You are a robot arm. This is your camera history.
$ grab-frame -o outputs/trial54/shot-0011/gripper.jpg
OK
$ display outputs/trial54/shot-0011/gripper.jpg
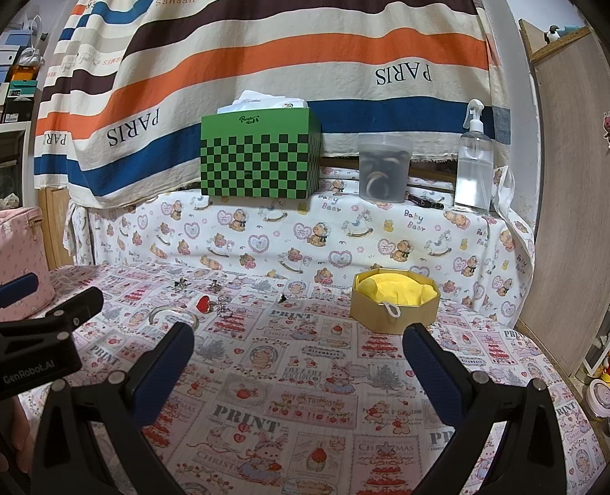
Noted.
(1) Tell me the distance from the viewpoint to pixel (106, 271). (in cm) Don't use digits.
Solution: thirty-eight centimetres
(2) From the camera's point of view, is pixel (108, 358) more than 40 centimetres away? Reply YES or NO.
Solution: NO
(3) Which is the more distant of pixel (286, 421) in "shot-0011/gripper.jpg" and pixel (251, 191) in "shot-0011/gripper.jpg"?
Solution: pixel (251, 191) in "shot-0011/gripper.jpg"
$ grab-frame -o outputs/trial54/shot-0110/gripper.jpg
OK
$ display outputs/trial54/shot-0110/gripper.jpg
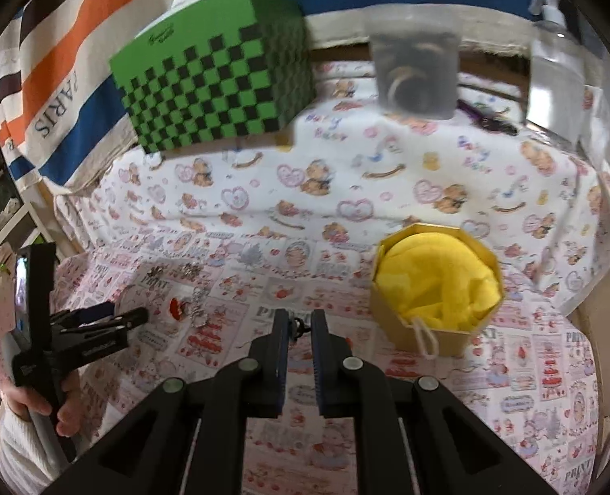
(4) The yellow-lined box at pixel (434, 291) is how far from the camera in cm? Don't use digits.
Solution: twenty centimetres
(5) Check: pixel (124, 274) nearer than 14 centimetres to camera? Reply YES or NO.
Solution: NO
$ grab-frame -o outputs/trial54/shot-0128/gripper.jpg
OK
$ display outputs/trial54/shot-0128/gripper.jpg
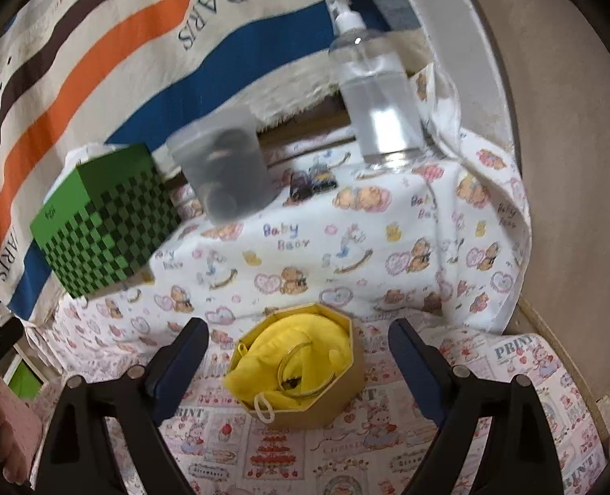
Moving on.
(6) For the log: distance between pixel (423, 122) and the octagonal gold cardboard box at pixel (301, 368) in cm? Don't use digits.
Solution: twenty-seven centimetres
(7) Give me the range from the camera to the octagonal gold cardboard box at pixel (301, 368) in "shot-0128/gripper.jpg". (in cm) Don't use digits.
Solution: twenty-one centimetres
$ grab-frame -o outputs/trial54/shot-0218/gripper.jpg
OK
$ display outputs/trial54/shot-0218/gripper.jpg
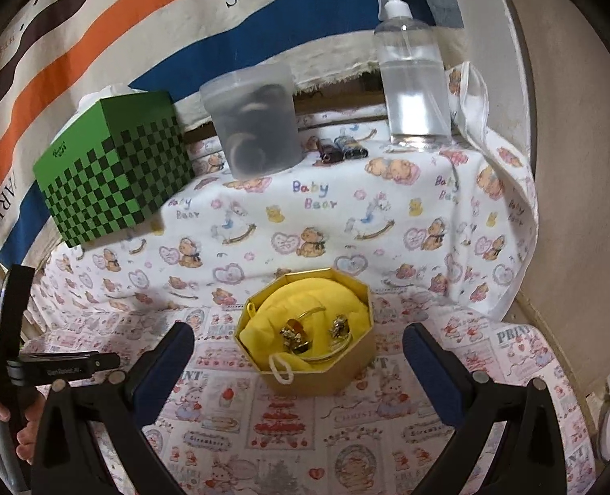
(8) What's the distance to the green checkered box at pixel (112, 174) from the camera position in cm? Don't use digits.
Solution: seventeen centimetres
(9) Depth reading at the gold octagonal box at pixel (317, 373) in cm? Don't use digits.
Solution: fifteen centimetres
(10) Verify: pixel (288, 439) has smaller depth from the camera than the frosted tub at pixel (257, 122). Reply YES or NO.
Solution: YES
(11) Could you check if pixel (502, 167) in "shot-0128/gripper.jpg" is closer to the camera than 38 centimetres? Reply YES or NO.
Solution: YES
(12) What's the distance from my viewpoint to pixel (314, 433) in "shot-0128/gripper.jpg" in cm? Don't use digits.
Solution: sixteen centimetres
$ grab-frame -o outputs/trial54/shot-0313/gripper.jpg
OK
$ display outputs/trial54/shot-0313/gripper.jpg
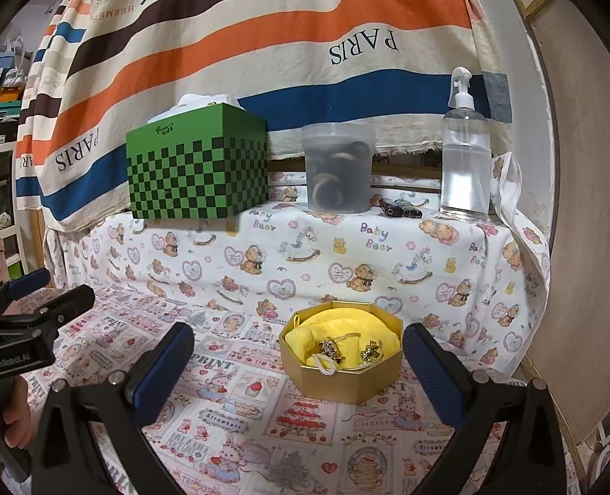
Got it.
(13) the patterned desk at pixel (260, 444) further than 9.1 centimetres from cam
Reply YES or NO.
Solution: YES
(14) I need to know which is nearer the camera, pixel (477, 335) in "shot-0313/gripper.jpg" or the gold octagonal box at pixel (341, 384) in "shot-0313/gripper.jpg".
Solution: the gold octagonal box at pixel (341, 384) in "shot-0313/gripper.jpg"
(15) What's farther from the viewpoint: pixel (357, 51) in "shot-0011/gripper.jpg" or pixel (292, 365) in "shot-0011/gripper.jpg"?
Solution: pixel (357, 51) in "shot-0011/gripper.jpg"
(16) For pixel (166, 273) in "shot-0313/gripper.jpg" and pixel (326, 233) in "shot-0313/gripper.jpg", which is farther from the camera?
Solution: pixel (166, 273) in "shot-0313/gripper.jpg"
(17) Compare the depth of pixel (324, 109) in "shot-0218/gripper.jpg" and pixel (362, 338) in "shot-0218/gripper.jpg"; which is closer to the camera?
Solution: pixel (362, 338) in "shot-0218/gripper.jpg"
